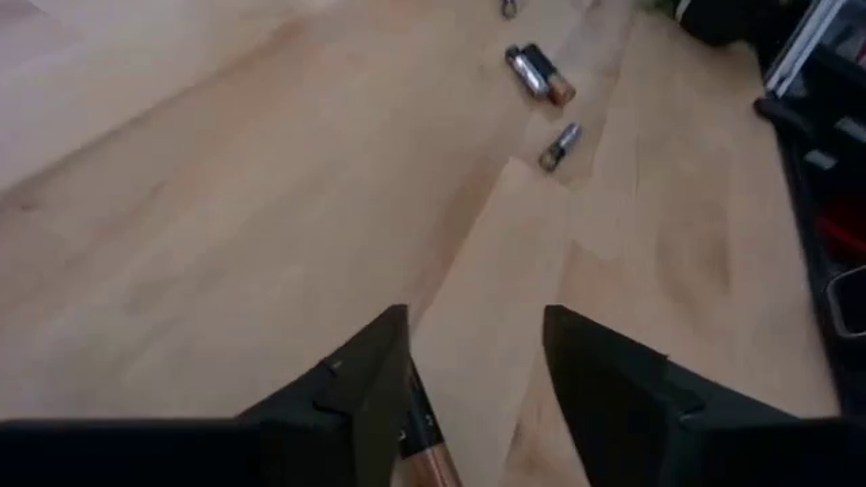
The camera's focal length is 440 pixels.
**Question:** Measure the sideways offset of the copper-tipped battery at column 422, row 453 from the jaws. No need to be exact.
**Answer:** 14mm left.

